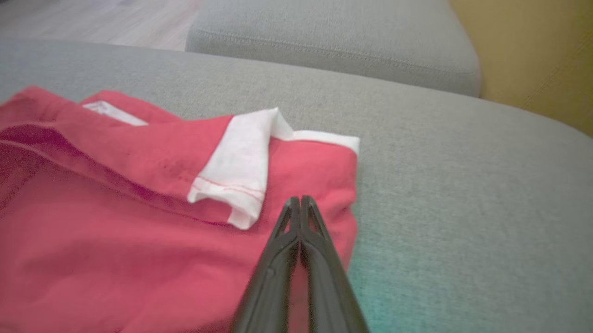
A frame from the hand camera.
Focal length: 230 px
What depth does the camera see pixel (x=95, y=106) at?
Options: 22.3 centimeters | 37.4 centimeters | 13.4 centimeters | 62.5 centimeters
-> 13.4 centimeters
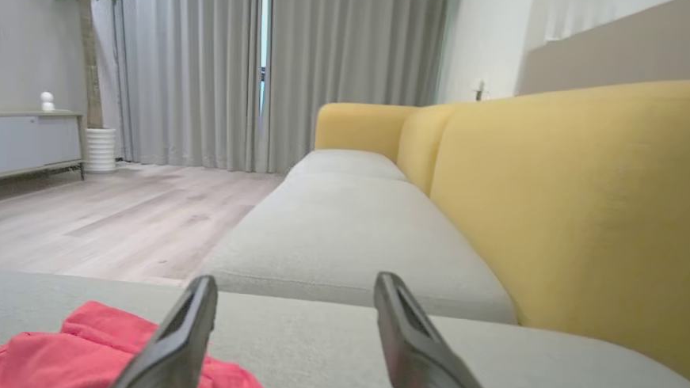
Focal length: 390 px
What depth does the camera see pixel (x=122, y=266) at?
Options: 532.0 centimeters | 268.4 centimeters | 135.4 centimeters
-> 135.4 centimeters
